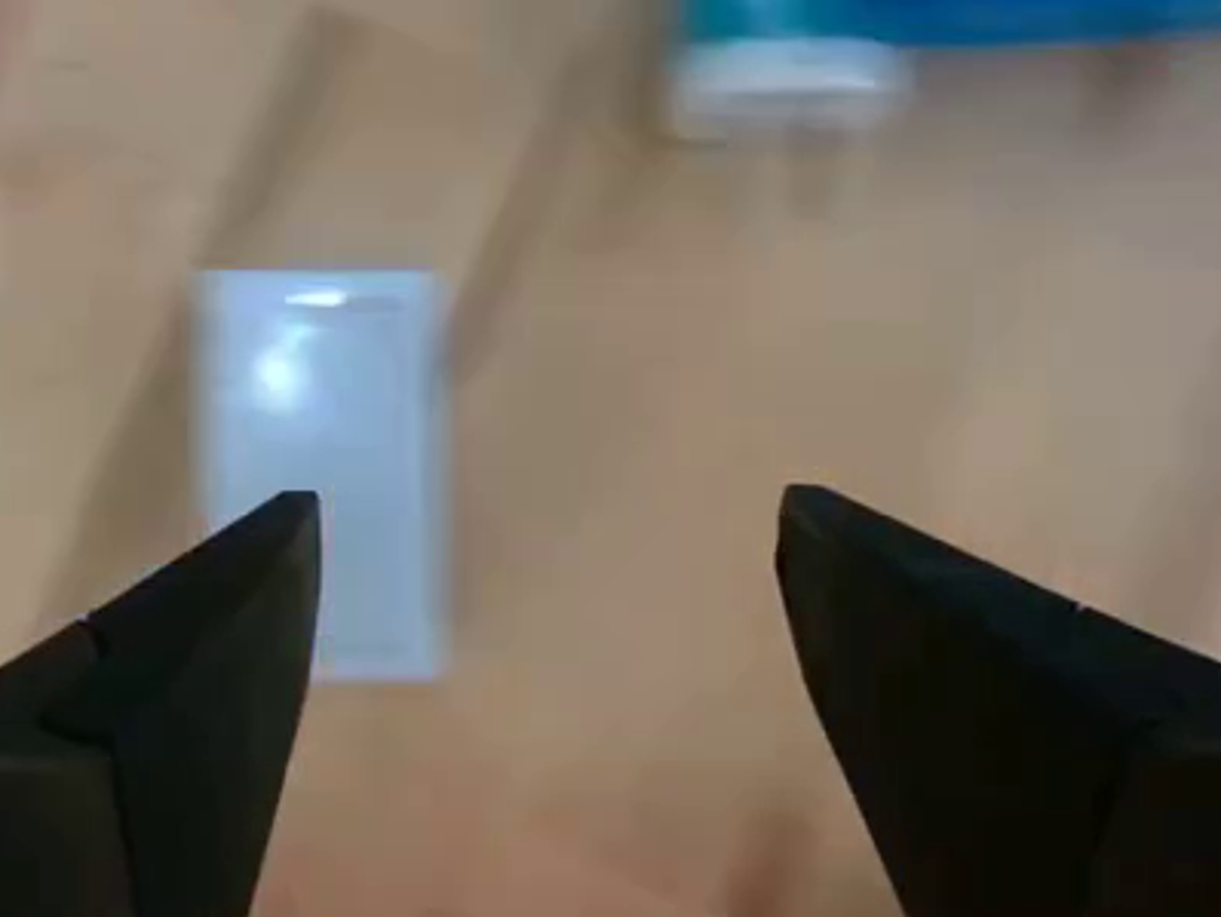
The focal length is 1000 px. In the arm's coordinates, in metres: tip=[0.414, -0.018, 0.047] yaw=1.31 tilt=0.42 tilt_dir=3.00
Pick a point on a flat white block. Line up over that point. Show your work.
Flat white block: pixel (320, 455)
Where the gripper would land: (557, 500)
Offset right in the picture ≈ -0.036 m
Offset up in the picture ≈ 0.008 m
Picture right, in the arm's axes = (cos(yaw), sin(yaw)) = (cos(1.31), sin(1.31)) = (0.258, 0.966)
Picture up, in the arm's axes = (-sin(yaw), cos(yaw)) = (-0.966, 0.258)
Move = offset right × picture right + offset up × picture up = -0.036 × (0.258, 0.966) + 0.008 × (-0.966, 0.258) = (-0.017, -0.033) m
New position = tip + move = (0.414, -0.018) + (-0.017, -0.033) = (0.397, -0.051) m
Distance to move = √((-0.017)² + (-0.033)²) = 0.037 m
Already lined up (within 0.02 m)? 0.037 ≥ 0.02, so no
